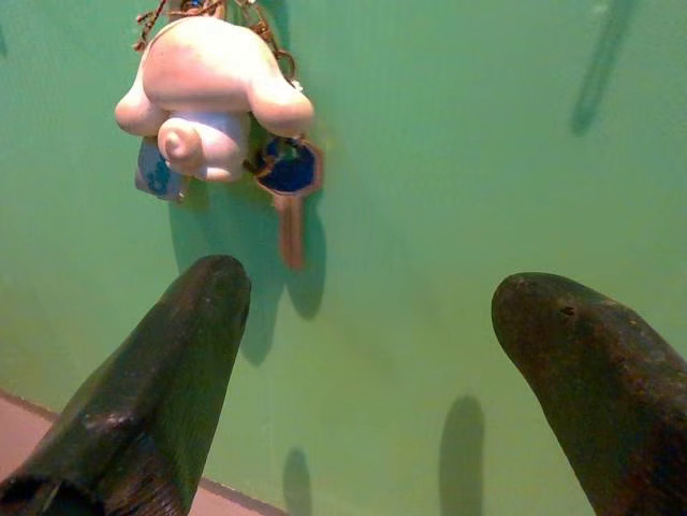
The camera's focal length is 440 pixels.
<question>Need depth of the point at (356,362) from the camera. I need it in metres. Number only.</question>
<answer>0.177</answer>
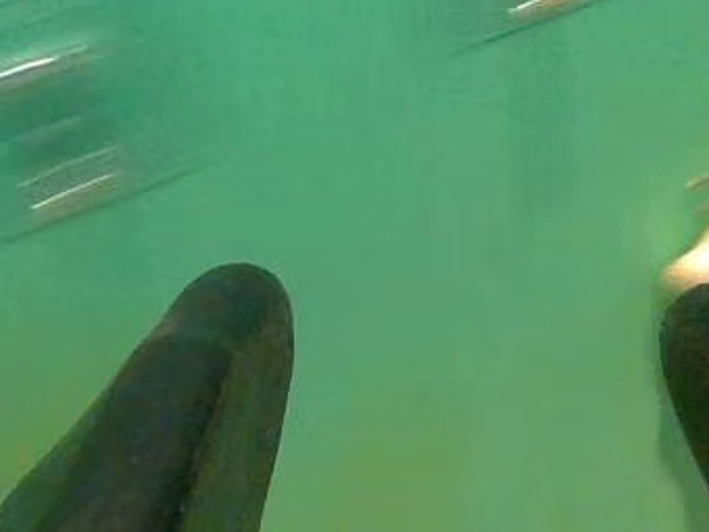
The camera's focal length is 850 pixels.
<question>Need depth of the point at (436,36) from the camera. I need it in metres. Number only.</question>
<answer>0.194</answer>
